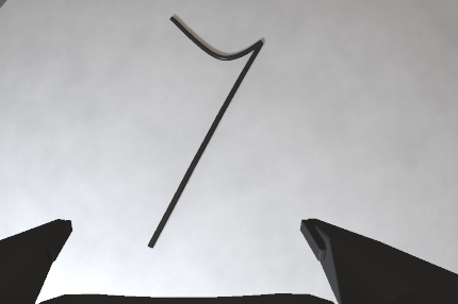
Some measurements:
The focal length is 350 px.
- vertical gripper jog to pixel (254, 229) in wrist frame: 12cm down
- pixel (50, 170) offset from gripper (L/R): 16cm to the left
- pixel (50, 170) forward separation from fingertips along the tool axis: 27cm
